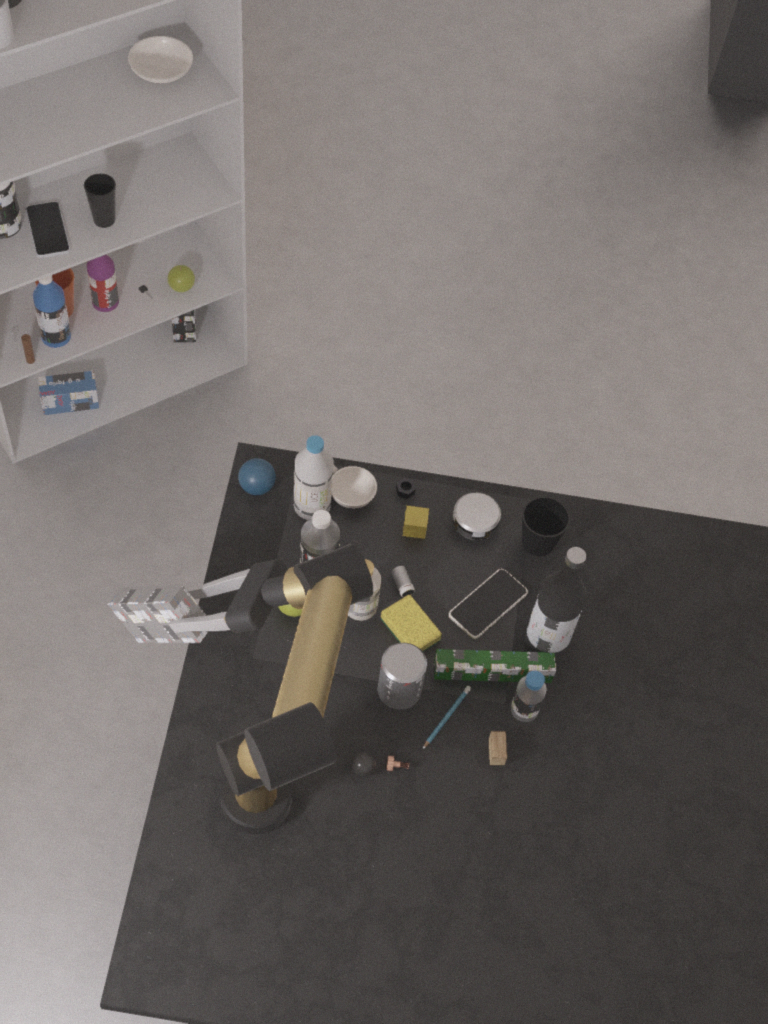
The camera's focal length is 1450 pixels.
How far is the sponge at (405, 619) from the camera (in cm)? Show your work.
Physical size ≈ 9.9 cm
Opposite edges: (393, 604), (428, 648)
Size in pixels = √((428 − 393)² + (648 − 604)²) = 56 px
Depth = focal length × physical size ÷ size in pixels = 1450 × 9.9 ÷ 56 = 256.3 cm
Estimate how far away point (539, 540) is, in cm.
255.5
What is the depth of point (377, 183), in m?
4.131
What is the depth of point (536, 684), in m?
2.350
